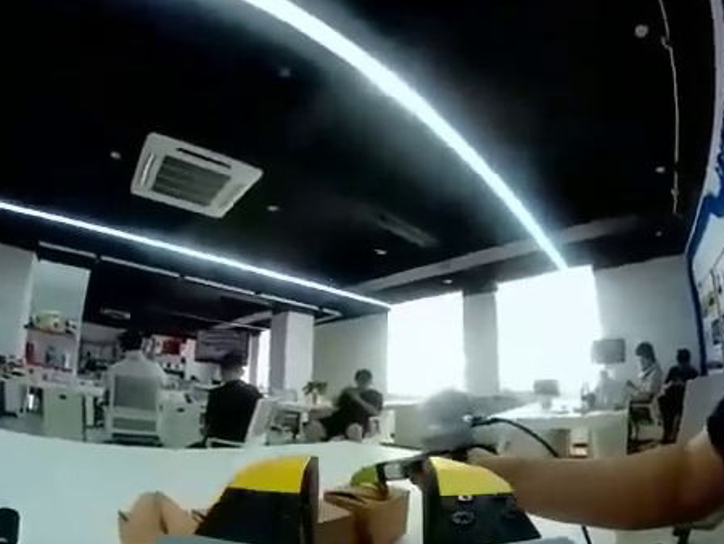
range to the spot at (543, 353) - 152.1 inches
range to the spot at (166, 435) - 91.6 inches
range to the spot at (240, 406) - 85.1 inches
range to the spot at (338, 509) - 14.5 inches
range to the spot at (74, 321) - 108.4 inches
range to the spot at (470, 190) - 120.4 inches
